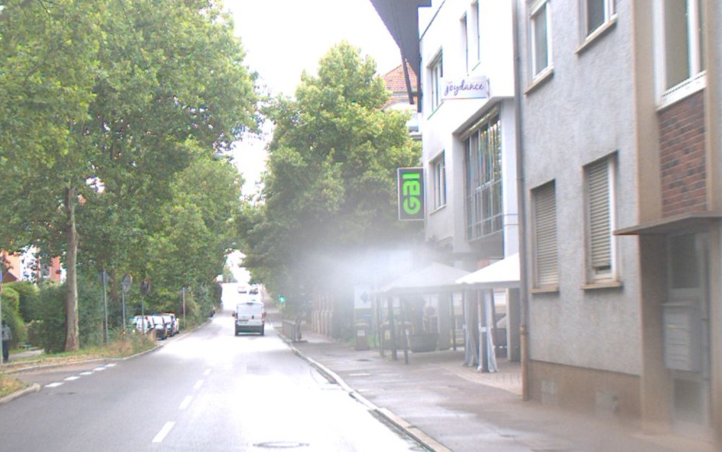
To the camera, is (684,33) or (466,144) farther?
(466,144)

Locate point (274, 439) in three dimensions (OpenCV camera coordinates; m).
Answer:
(-1.06, 2.50, 15.35)

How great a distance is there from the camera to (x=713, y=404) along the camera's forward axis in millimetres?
13447

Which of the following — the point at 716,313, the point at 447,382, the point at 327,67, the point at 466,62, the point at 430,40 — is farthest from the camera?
the point at 327,67

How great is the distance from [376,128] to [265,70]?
608cm

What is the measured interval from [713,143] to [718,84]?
21.0 inches

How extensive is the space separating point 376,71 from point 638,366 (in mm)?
49394

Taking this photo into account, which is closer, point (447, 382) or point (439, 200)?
point (447, 382)

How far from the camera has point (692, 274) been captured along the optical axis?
575 inches

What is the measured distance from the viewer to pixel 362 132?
62043 mm

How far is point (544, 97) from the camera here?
65.0 feet

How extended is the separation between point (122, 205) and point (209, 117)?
5323mm

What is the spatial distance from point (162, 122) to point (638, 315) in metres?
41.1

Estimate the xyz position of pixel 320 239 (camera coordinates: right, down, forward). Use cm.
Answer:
(-199, 62, 6122)

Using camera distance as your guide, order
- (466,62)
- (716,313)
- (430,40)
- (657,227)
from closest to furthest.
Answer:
(716,313), (657,227), (466,62), (430,40)

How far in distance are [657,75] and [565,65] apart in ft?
12.8

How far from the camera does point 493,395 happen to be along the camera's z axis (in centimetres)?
2205

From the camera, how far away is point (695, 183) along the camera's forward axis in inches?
535

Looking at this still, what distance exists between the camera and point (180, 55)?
4473cm

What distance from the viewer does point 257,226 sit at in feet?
210

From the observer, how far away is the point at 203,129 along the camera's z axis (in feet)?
190

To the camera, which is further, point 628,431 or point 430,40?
point 430,40

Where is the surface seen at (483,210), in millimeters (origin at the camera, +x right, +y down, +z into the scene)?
(3495, -410, 36652)
